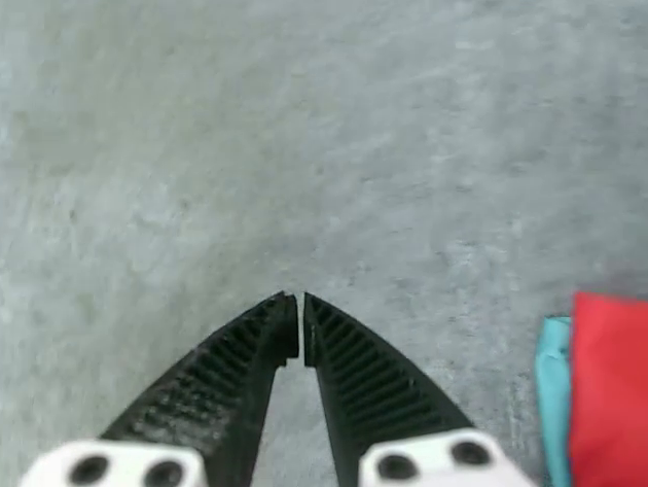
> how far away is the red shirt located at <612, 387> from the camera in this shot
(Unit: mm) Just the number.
258
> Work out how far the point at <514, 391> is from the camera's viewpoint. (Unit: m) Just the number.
0.290
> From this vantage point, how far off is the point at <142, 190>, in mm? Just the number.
324
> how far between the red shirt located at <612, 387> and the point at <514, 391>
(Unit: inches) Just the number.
2.1
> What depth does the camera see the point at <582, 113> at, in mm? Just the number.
288
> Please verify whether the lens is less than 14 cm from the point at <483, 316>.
no
